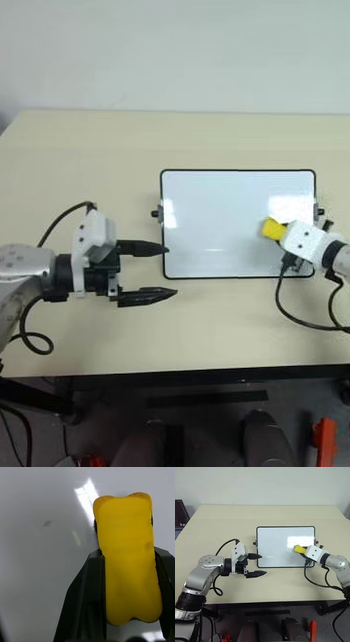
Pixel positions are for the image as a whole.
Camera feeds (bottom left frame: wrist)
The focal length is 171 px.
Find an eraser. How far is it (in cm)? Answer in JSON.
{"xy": [126, 565], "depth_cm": 7.8}
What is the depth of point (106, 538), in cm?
8.6
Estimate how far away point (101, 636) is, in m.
0.065
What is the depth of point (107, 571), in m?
0.079
